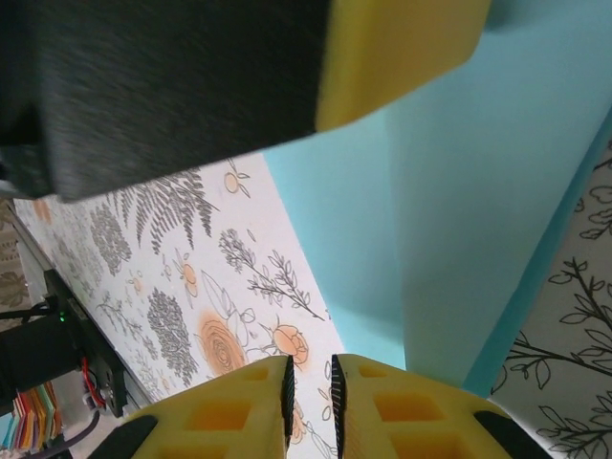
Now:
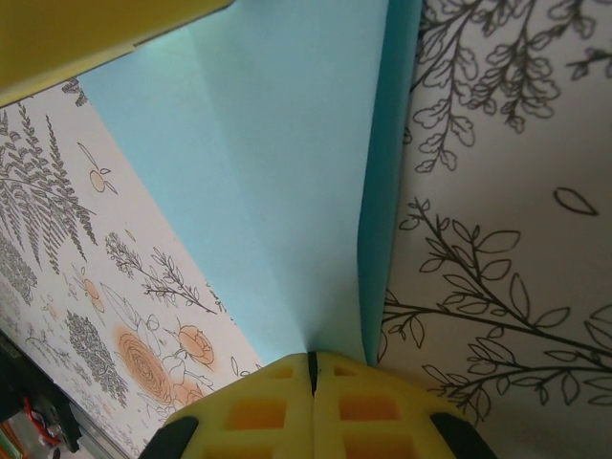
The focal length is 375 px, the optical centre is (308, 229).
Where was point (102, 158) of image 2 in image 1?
[244, 165]
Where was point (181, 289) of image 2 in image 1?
[291, 291]
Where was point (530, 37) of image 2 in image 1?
out of view
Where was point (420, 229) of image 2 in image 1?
[570, 285]
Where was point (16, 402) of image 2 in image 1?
[75, 360]
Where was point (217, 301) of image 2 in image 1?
[326, 309]
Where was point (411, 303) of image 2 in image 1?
[543, 348]
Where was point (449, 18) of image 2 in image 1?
out of view
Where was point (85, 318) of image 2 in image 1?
[172, 298]
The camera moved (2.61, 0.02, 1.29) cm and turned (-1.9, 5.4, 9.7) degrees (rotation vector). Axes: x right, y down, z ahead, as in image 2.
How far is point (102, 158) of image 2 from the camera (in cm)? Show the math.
In image 1: (244, 165)
Lens distortion: small
Without the rotation = (244, 165) rotated by (1.9, -5.4, -9.7) degrees = (195, 166)
Disparity in x = 195 - 102 = 93 px
Pixels from centre = 195 - 308 = -113 px
Depth = (focal length * move right - pixels from centre * move ahead) / disparity = (375 * 2.61 - (-113) * 1.29) / 93 = (978.75 - (-145.77)) / 93 = 1124.52 / 93 = 12.1 cm
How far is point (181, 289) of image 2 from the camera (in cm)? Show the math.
In image 1: (291, 291)
Lens distortion: small
Without the rotation = (291, 291) rotated by (1.9, -5.4, -9.7) degrees = (265, 284)
Disparity in x = 265 - 181 = 84 px
Pixels from centre = 265 - 308 = -43 px
Depth = (focal length * move right - pixels from centre * move ahead) / disparity = (375 * 2.61 - (-43) * 1.29) / 84 = (978.75 - (-55.47)) / 84 = 1034.22 / 84 = 12.3 cm
